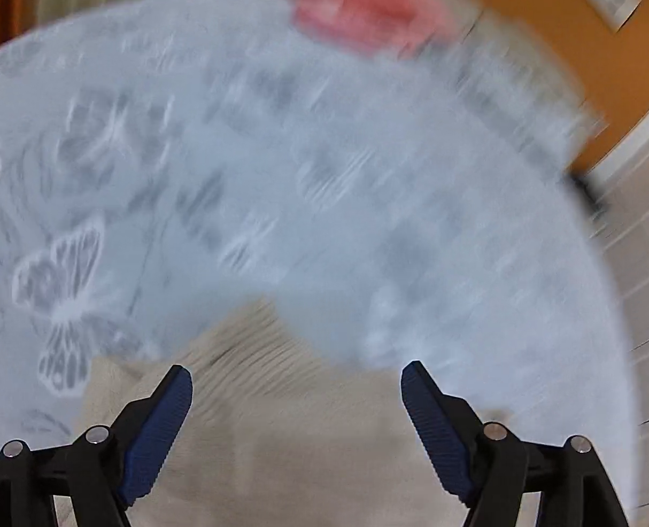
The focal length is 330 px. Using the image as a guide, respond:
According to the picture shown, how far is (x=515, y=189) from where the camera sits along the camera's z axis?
742 millimetres

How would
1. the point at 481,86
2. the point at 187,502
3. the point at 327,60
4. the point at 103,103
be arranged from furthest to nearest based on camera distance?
1. the point at 481,86
2. the point at 327,60
3. the point at 103,103
4. the point at 187,502

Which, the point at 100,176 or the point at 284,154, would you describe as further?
the point at 284,154

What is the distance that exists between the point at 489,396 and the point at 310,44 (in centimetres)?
72.5

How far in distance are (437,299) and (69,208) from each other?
342 mm

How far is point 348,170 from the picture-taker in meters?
0.373

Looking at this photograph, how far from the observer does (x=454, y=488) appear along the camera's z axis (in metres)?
0.065

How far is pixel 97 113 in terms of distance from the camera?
24.0cm

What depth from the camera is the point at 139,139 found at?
24.9cm

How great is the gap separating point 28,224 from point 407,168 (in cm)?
45.6

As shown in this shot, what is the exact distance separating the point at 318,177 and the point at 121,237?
20.7 cm

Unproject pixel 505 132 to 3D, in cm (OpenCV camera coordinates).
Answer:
(74.5, -53.3, 111.8)

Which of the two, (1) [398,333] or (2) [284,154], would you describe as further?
(2) [284,154]

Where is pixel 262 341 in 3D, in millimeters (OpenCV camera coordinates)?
(-38, 47, 194)

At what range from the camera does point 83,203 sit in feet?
0.630

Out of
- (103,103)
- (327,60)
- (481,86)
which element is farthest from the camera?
(481,86)

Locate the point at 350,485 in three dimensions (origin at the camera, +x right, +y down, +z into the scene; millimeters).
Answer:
(20, 141, 175)

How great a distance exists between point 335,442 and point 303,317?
0.302 feet

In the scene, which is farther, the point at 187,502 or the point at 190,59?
the point at 190,59

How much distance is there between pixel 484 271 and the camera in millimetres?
409

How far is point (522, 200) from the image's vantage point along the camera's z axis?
731mm

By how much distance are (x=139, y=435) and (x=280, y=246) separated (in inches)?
8.11

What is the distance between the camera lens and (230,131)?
1.024 feet
